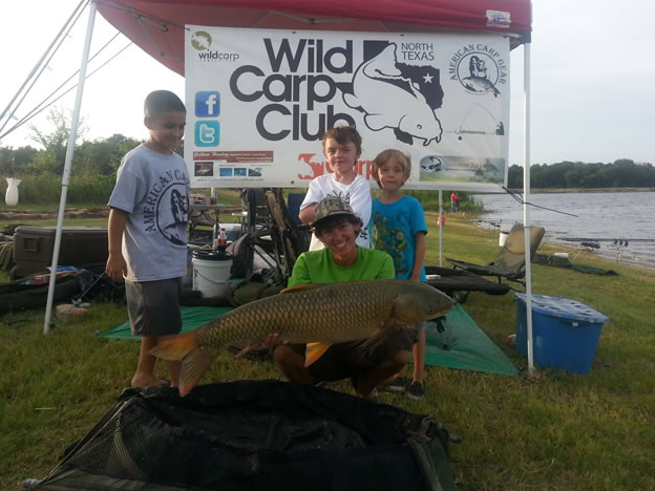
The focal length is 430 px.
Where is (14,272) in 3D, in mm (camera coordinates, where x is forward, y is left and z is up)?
(6049, 4422, -378)

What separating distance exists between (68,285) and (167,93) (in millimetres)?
3519

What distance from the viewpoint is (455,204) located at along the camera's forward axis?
36.7 meters

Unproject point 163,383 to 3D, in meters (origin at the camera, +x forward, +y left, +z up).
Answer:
(3.10, 1.19, -1.00)

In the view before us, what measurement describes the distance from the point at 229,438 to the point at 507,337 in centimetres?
325

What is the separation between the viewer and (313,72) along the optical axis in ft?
13.2

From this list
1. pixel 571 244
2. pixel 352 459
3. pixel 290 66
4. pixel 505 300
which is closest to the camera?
pixel 352 459

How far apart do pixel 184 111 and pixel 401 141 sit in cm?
208

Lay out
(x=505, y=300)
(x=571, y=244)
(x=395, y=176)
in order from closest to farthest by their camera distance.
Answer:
(x=395, y=176) → (x=505, y=300) → (x=571, y=244)

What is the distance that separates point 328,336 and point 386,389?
1287 mm

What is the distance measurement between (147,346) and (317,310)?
58.0 inches

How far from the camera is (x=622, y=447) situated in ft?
8.62

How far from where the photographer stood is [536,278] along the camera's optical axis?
904cm

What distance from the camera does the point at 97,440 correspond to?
1987 millimetres

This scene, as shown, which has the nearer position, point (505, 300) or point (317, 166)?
point (317, 166)

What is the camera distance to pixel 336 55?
401cm

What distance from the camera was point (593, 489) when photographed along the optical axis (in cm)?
224

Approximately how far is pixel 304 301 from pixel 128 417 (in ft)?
3.31

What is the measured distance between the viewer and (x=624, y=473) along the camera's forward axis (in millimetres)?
2347

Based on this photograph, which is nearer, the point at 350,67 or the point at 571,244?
the point at 350,67

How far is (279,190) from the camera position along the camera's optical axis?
14.3ft

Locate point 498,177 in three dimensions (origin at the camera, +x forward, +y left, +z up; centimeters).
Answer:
(405, -161, 64)

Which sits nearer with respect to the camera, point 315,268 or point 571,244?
point 315,268
